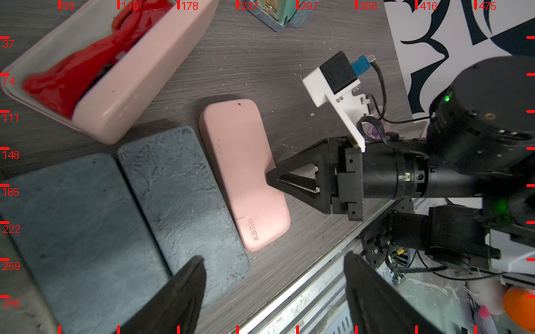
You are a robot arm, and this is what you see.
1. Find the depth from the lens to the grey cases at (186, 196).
17.4cm.
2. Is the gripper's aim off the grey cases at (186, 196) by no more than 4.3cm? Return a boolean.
False
